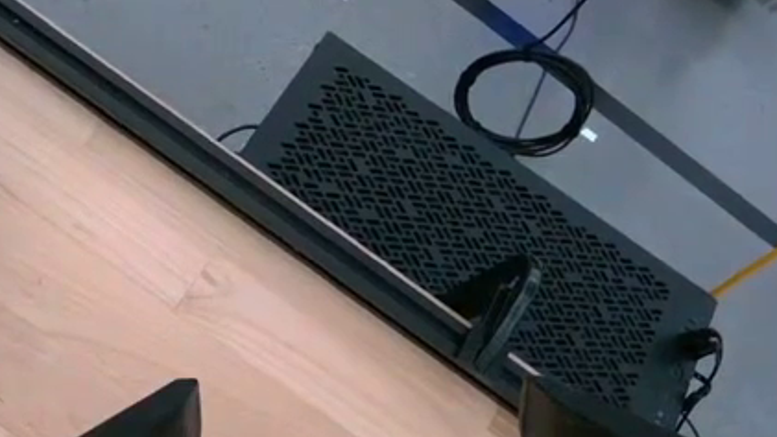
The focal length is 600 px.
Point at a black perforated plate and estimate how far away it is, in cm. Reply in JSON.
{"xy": [375, 157], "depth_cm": 70.3}
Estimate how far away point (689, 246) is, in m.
1.46
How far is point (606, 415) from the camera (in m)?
0.09
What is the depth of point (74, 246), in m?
0.33
